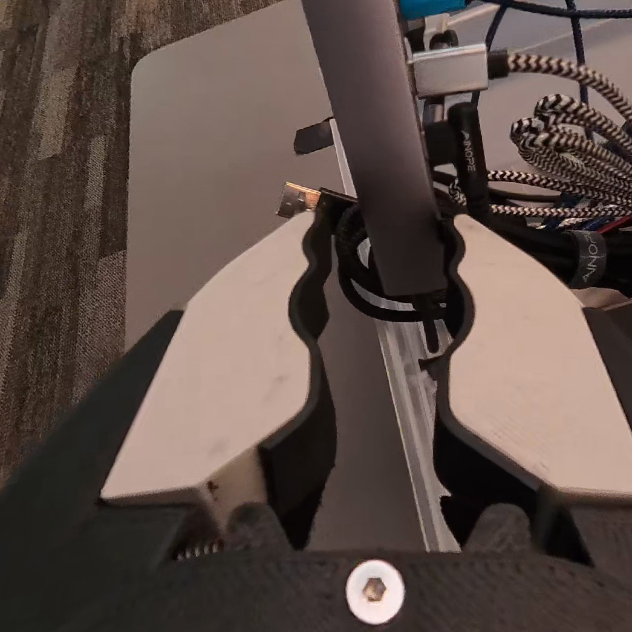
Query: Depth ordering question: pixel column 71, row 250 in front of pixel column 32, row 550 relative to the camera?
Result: No.
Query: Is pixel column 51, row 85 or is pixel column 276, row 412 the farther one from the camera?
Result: Pixel column 51, row 85.
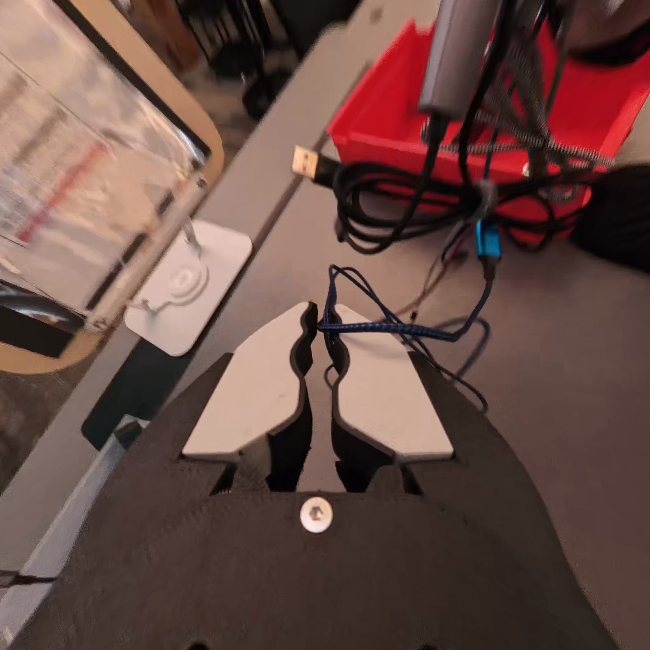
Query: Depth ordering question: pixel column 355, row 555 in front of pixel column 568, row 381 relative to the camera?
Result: Yes.
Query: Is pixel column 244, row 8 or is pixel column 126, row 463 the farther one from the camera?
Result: Pixel column 244, row 8.
